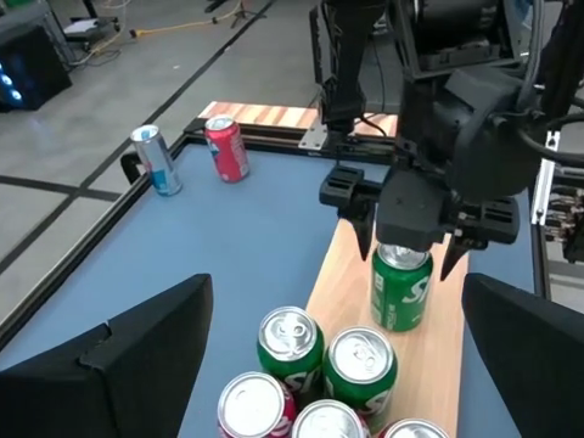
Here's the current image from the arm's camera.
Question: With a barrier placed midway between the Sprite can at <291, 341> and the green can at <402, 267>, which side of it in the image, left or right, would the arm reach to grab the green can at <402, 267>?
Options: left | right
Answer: right

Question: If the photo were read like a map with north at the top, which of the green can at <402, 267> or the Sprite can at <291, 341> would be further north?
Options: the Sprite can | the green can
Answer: the green can

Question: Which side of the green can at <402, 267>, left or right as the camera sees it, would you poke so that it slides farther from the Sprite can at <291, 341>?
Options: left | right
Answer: left

